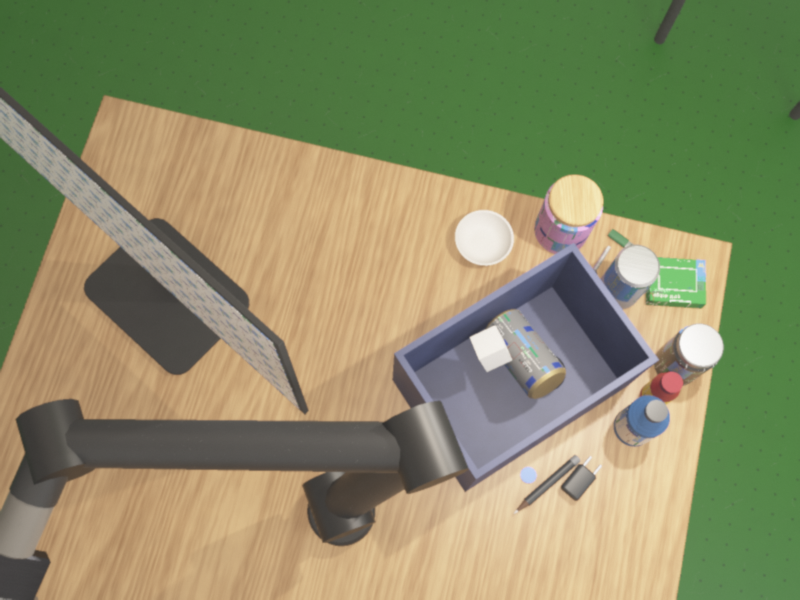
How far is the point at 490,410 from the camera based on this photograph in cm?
148.4

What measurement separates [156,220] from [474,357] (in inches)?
21.40

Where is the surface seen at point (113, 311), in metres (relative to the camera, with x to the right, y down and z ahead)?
(-0.439, 0.018, 1.508)

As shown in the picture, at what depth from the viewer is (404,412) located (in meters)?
1.072

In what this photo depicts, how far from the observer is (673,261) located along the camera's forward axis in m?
1.535

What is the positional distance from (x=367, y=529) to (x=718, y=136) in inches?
58.44

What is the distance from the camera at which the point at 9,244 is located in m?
2.278

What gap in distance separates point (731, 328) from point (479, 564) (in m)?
1.104

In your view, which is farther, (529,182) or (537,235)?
(529,182)

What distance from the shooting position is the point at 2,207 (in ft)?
7.559

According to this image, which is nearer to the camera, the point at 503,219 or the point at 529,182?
the point at 503,219

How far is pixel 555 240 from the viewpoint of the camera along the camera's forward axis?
1506 millimetres

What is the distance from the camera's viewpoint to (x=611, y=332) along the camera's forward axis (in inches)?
55.83

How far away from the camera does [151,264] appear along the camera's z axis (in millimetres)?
1273

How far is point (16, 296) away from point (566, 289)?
1.354m

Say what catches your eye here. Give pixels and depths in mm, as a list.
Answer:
- block (490, 348): 1370 mm

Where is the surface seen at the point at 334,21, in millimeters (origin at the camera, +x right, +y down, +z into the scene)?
(-164, -698, 2468)

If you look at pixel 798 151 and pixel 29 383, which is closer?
pixel 29 383
